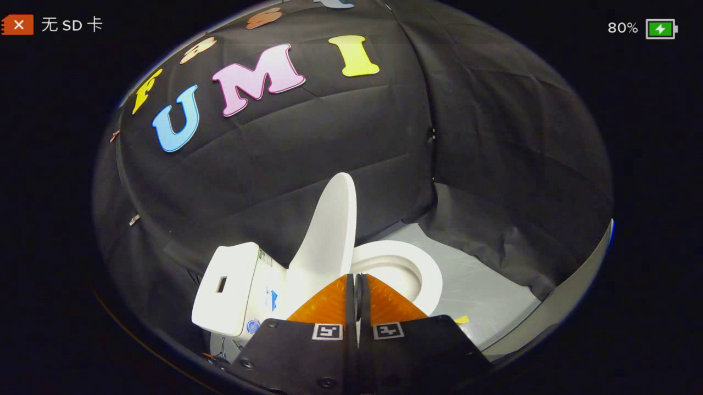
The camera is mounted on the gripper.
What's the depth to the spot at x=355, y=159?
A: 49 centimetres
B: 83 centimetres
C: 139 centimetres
B
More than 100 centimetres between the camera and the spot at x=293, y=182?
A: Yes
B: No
B
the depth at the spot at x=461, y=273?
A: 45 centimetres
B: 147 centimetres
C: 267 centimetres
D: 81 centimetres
D
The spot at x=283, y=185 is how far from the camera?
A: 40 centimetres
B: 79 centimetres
B
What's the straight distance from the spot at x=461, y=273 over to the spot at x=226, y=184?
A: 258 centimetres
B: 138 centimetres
B
